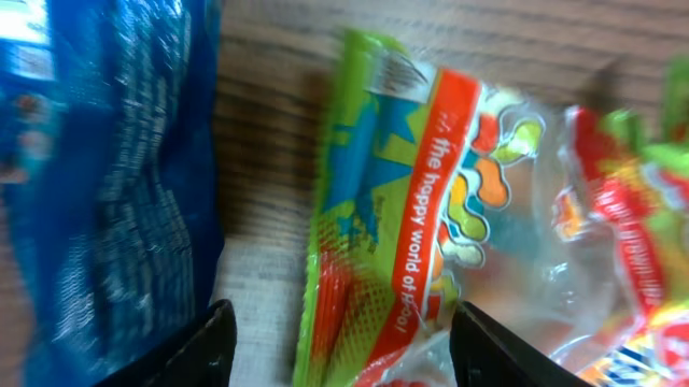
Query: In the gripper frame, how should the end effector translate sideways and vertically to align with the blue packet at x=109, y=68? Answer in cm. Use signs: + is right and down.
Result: (-5.2, -6.4)
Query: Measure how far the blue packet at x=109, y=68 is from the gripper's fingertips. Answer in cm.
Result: 8.3
